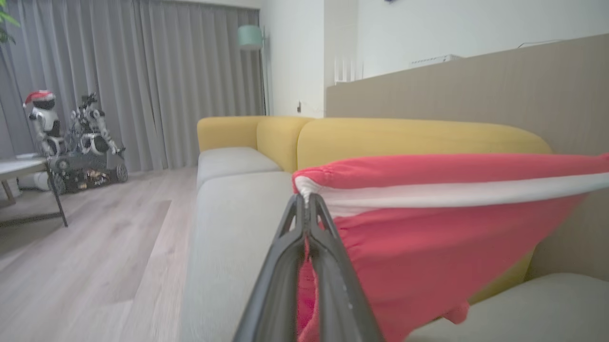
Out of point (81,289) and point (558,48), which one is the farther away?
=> point (81,289)
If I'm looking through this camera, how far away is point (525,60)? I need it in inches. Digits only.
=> 24.2
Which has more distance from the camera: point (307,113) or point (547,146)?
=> point (307,113)
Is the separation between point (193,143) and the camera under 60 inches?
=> no
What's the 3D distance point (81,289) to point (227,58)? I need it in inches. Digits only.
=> 121.2
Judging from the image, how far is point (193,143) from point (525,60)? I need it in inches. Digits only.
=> 133.9
